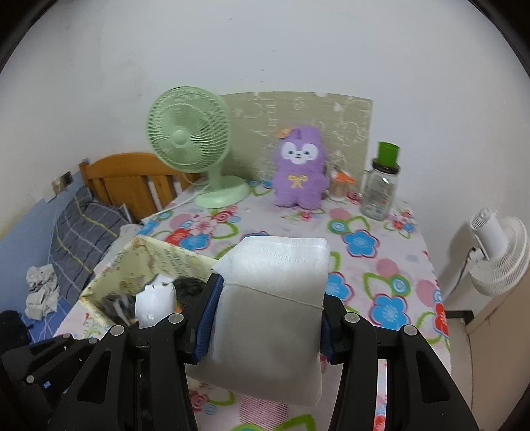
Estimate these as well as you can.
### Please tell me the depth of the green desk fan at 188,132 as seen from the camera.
0.373 meters.

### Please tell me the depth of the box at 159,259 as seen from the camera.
0.306 meters.

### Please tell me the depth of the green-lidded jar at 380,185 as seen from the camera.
0.405 meters.

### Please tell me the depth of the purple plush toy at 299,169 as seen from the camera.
0.472 meters.

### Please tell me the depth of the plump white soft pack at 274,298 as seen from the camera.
0.087 meters.

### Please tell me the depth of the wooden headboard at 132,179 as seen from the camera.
0.793 meters.

